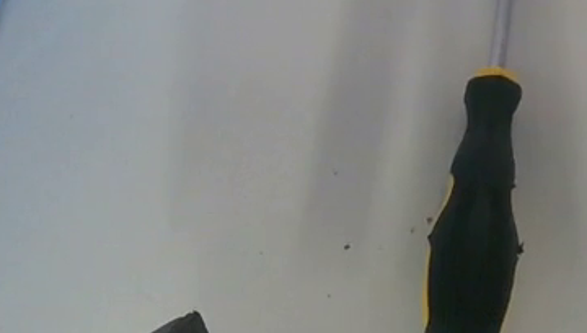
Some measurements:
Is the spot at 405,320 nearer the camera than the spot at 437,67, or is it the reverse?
the spot at 405,320
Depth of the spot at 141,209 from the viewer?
26.3 cm
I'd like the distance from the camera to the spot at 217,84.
27.9 cm
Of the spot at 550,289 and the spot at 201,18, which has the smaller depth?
the spot at 550,289
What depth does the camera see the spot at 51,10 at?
30.4 cm
